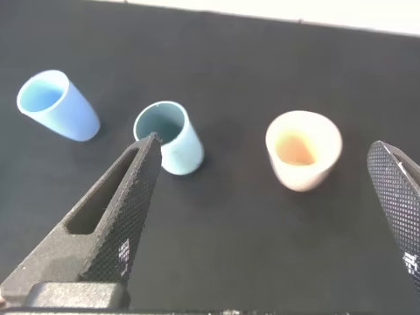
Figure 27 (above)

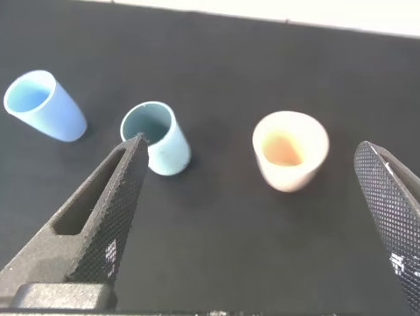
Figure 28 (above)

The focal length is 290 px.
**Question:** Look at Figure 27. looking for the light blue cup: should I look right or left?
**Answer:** Left.

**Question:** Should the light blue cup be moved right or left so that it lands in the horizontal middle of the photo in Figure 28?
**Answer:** Right.

